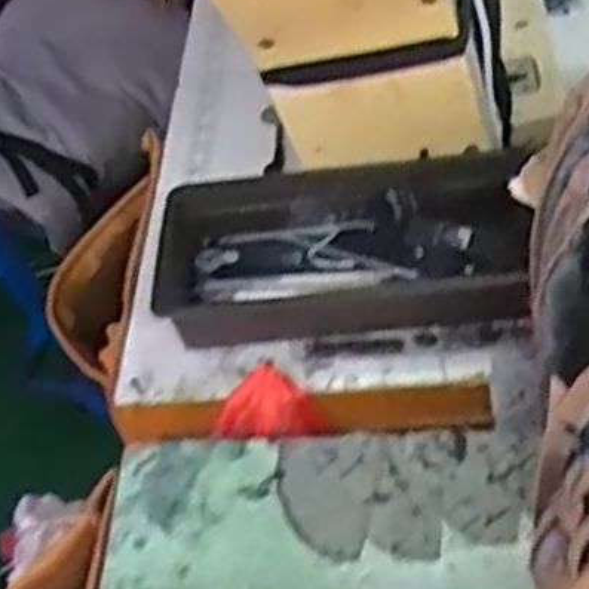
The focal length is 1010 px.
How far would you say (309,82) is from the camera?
659 millimetres

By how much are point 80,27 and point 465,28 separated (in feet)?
3.48

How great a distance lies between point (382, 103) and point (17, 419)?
1097mm

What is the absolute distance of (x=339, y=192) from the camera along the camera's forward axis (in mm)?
723

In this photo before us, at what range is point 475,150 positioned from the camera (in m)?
0.70

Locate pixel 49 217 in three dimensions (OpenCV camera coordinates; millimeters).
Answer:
(-298, -95, 1256)

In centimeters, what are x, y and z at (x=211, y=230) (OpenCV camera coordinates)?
(-6.0, -4.6, 73.8)

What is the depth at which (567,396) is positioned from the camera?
18.64 inches

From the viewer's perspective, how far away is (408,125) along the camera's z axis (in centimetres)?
67.4

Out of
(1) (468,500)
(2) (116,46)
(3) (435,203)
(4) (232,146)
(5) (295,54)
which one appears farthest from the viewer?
(2) (116,46)

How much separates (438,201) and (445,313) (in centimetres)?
9.5

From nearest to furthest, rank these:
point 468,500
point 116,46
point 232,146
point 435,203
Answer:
1. point 468,500
2. point 435,203
3. point 232,146
4. point 116,46

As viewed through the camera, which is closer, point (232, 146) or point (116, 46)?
point (232, 146)

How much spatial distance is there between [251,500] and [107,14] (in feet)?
3.78

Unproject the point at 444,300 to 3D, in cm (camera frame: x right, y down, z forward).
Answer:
(9.7, 0.4, 65.3)

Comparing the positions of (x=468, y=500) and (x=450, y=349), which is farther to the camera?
(x=450, y=349)

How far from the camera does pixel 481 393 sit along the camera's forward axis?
2.095 ft

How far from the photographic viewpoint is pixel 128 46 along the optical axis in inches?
62.74

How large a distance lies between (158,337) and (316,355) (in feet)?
0.36

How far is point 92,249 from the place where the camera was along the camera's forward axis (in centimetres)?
88.0

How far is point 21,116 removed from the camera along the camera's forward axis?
135.7 centimetres

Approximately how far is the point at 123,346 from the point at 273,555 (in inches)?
8.05
